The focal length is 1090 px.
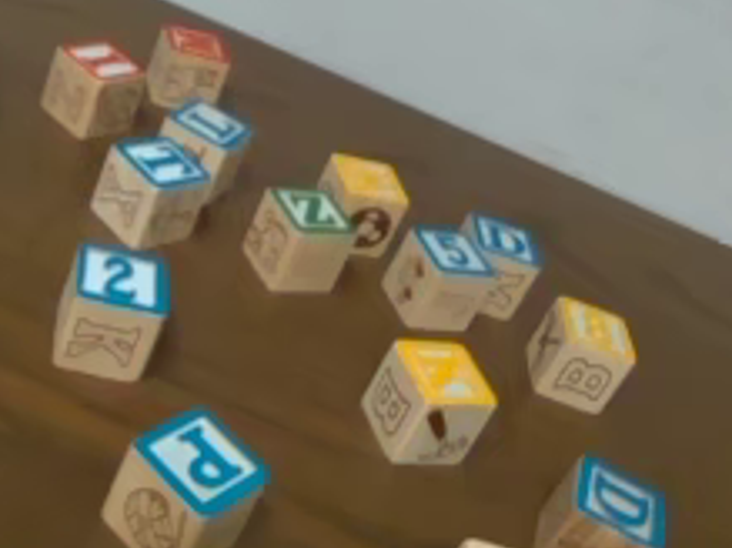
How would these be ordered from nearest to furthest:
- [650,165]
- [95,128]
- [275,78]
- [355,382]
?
[355,382] < [95,128] < [275,78] < [650,165]

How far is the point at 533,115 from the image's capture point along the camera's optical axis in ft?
2.05

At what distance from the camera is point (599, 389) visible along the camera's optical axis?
0.45 m

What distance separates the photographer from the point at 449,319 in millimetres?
452

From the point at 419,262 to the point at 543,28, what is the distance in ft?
0.71

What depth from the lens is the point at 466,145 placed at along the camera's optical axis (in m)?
0.61

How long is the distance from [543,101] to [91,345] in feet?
1.17

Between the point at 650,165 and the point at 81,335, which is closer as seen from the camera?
the point at 81,335

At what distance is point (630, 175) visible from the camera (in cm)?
63.8

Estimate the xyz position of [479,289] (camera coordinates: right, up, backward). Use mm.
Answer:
(45, -5, -449)

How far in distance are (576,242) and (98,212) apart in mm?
267

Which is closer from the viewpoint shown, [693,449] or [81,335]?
[81,335]

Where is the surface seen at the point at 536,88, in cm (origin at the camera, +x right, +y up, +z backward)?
(9.5, 10.5, -61.6)

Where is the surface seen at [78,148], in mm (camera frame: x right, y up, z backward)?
(-122, 53, -449)

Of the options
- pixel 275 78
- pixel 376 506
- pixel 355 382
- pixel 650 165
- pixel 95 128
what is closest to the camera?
pixel 376 506

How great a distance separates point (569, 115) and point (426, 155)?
9.5cm

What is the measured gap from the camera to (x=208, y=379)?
37.3 cm

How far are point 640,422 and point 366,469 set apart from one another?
0.15 meters

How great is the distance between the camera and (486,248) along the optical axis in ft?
1.52

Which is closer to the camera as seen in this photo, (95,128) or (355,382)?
(355,382)

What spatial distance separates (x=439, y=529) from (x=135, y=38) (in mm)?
314

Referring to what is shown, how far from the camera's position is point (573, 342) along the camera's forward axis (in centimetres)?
43.7

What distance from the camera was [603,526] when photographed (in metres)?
0.35
